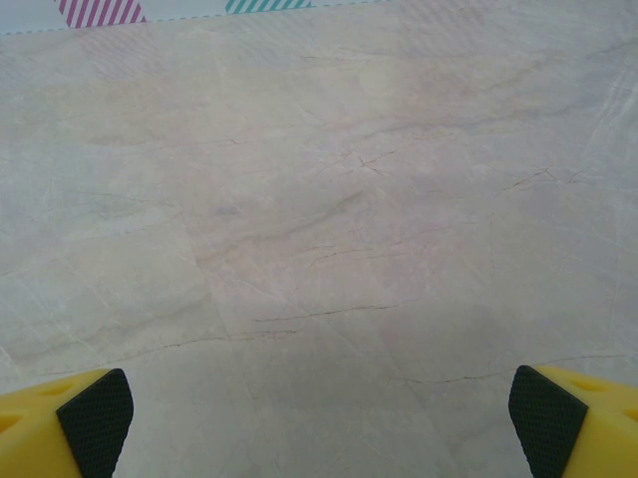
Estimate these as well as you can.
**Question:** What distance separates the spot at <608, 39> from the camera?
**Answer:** Measured from the camera, the spot at <608, 39> is 0.286 meters away.

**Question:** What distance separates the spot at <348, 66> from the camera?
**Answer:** Measured from the camera, the spot at <348, 66> is 0.298 meters away.

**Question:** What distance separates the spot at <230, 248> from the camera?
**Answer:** Measured from the camera, the spot at <230, 248> is 0.200 meters away.

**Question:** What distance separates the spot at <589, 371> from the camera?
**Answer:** Measured from the camera, the spot at <589, 371> is 0.146 meters away.

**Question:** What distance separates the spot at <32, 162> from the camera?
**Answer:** Measured from the camera, the spot at <32, 162> is 0.262 meters away.

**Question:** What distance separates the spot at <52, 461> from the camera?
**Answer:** Measured from the camera, the spot at <52, 461> is 0.068 meters away.

